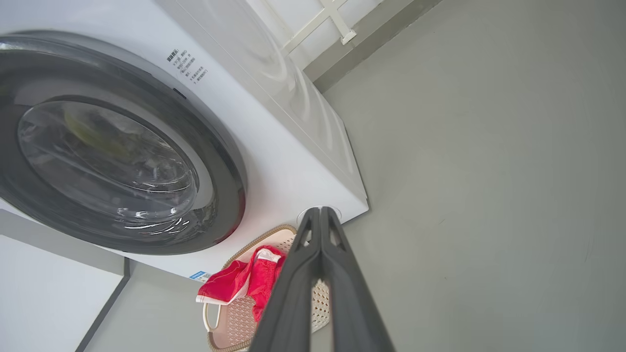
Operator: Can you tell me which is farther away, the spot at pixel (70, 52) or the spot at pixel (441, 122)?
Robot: spot at pixel (441, 122)
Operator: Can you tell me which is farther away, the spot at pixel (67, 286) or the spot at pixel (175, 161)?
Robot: spot at pixel (67, 286)
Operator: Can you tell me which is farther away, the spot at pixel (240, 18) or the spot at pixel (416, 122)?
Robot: spot at pixel (416, 122)
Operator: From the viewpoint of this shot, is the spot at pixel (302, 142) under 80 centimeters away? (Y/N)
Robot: Y.
